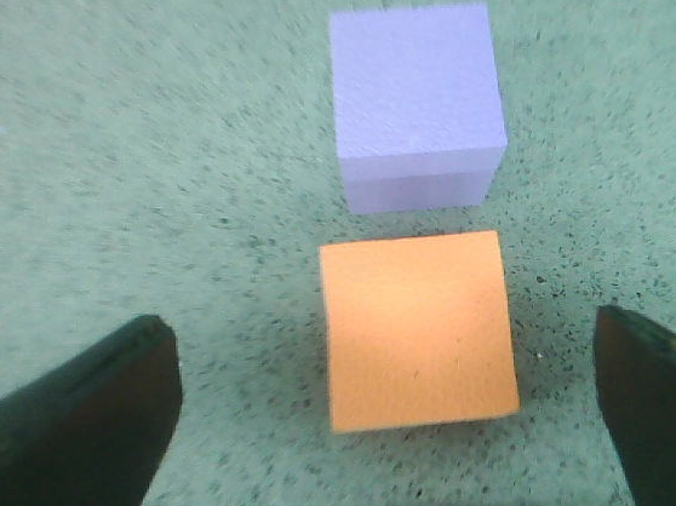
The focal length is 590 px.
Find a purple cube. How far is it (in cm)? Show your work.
Location: (419, 116)
Endpoints: (335, 114), (501, 102)
Span in the image = √((501 - 335)² + (114 - 102)²) = 166 px
Real span ≈ 6.0 cm
Depth = focal length · real span / span in the image = 590 · 6.0 / 166 = 21.3 cm
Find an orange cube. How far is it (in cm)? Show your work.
Location: (416, 304)
Endpoints: (409, 239), (426, 422)
Span in the image = √((426 - 409)² + (422 - 239)²) = 184 px
Real span ≈ 5.7 cm
Depth = focal length · real span / span in the image = 590 · 5.7 / 184 = 18.3 cm
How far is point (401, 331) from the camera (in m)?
0.186
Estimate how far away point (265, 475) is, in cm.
22.9
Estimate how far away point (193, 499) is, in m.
0.227
